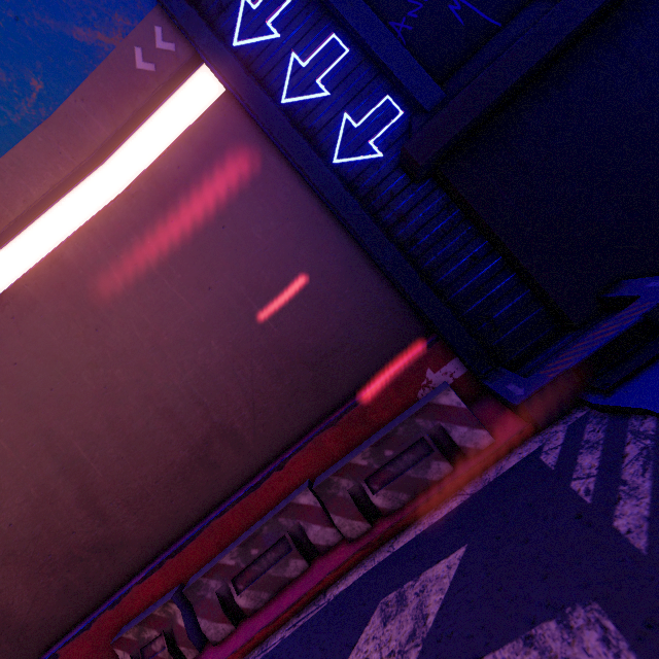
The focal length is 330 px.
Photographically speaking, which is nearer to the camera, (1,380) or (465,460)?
(465,460)

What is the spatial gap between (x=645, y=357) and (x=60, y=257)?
9797 mm

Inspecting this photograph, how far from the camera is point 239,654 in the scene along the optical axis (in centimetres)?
438

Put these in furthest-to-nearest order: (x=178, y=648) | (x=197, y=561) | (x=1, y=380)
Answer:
(x=1, y=380)
(x=197, y=561)
(x=178, y=648)

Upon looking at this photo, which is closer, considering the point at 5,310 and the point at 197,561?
the point at 197,561

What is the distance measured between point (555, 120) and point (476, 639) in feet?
21.2

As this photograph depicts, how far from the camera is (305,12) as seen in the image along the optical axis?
5.78 meters

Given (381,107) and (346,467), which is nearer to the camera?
(346,467)

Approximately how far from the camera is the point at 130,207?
688cm

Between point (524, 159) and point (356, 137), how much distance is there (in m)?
2.72

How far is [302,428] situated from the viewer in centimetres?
666

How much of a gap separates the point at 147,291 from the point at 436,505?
21.4ft

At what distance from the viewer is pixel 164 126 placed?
7051 millimetres

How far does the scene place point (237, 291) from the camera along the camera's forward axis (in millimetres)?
6734

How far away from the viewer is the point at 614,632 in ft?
6.59

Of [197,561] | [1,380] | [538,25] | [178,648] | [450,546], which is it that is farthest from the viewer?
[1,380]

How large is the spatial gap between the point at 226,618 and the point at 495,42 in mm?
9784

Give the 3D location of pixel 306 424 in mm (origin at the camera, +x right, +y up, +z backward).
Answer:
(-468, -1924, -6656)

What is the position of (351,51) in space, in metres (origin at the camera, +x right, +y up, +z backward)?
(0.38, 4.80, -5.70)

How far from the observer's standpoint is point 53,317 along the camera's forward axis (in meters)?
6.90

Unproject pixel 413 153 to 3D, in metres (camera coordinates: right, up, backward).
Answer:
(1.28, 2.68, -5.04)

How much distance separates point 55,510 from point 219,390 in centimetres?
408

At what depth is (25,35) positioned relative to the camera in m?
5.77
